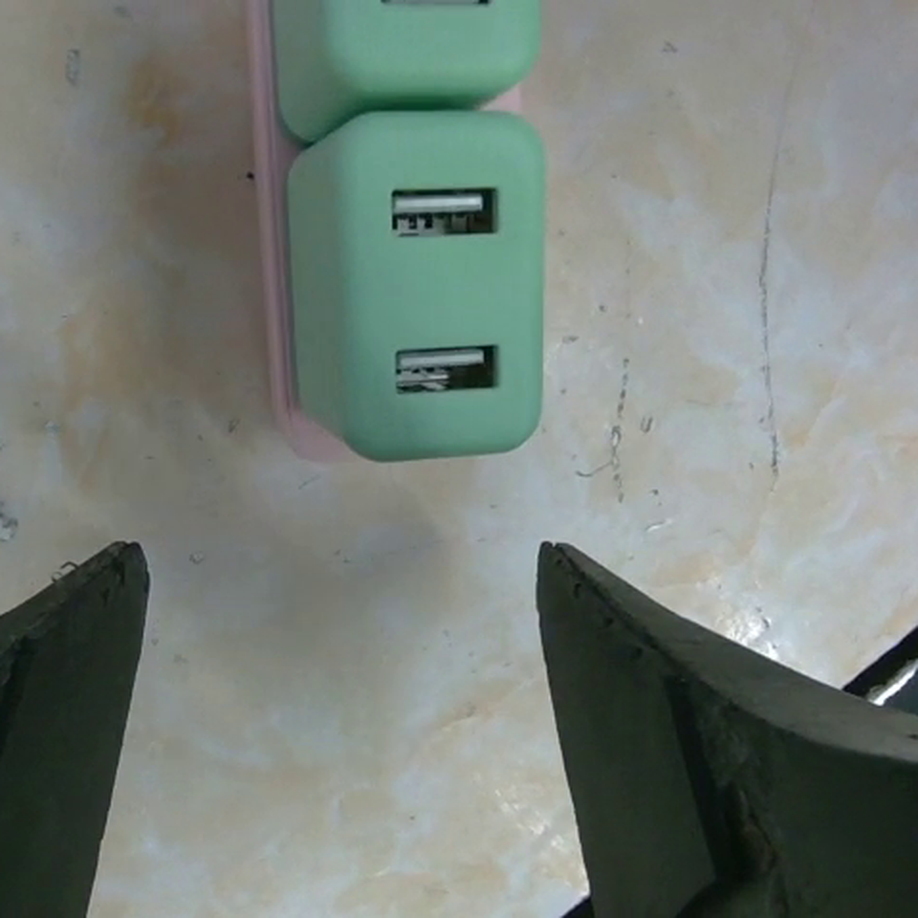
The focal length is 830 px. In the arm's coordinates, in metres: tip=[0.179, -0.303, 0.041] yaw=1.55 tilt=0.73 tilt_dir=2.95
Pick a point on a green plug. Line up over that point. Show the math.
Green plug: pixel (419, 190)
Spot straight below the gripper: (321, 531)
Gap right in the picture ≈ 0.002 m
Gap up in the picture ≈ 0.058 m
Picture right, in the arm's axes = (cos(yaw), sin(yaw)) = (cos(1.55), sin(1.55)) = (0.021, 1.000)
Picture up, in the arm's axes = (-sin(yaw), cos(yaw)) = (-1.000, 0.021)
Move = gap right × picture right + gap up × picture up = 0.002 × (0.021, 1.000) + 0.058 × (-1.000, 0.021) = (-0.058, 0.003) m
Goal = tip + move = (0.179, -0.303) + (-0.058, 0.003) = (0.121, -0.300) m
Distance to move = √((-0.058)² + 0.003²) = 0.058 m
Already lined up (within 0.02 m)? 0.058 ≥ 0.02, so no
